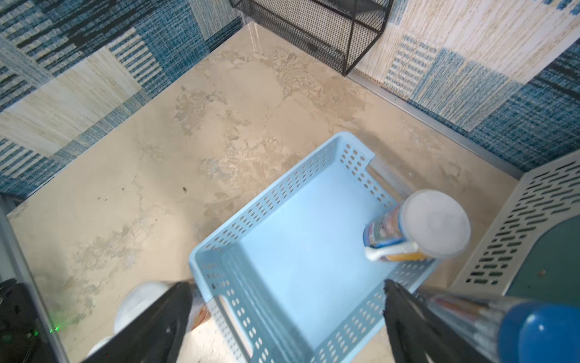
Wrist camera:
How far must I translate sideways so my jaws align with the orange-yellow can at (417, 225)?
A) left: 13.4 centimeters B) right: 13.4 centimeters
Answer:
B)
